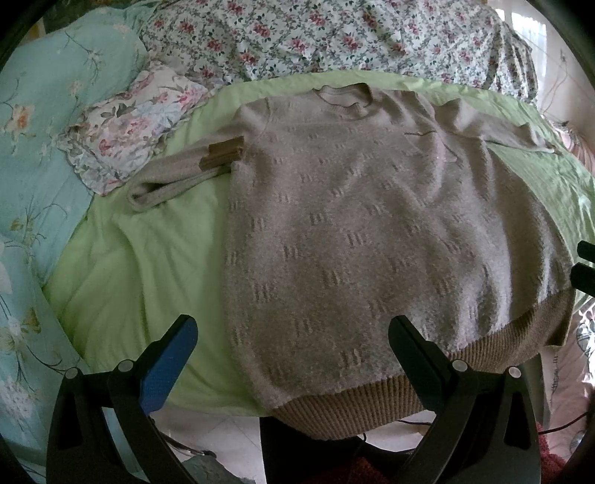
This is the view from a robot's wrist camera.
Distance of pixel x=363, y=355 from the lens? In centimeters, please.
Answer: 17.3
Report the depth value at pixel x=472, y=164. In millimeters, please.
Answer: 288
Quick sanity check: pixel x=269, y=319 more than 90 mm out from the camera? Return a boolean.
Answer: True
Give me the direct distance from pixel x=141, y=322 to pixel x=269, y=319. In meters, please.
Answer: 0.148
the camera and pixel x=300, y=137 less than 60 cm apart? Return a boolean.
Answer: True
